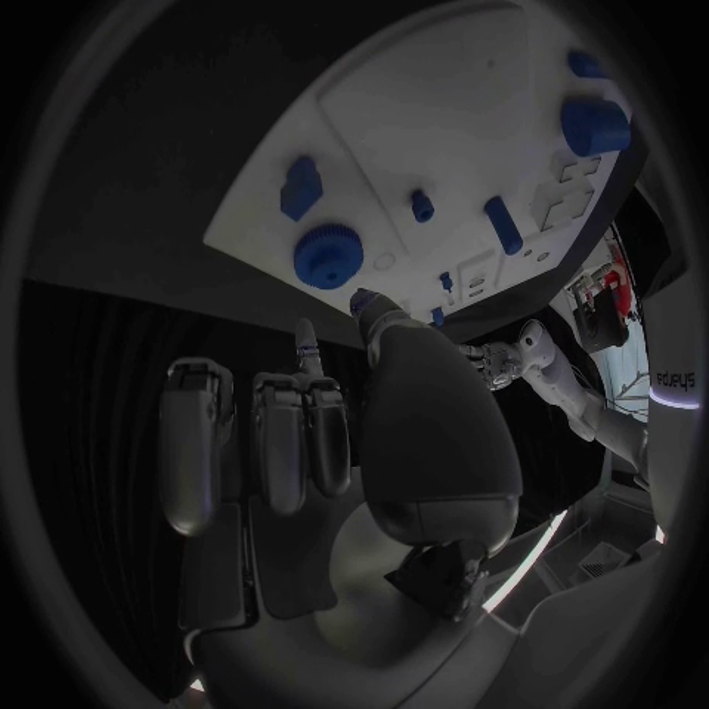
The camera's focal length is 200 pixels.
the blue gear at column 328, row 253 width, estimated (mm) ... 58
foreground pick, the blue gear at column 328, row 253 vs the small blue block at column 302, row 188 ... small blue block
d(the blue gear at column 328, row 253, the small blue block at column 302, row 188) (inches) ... 2.7
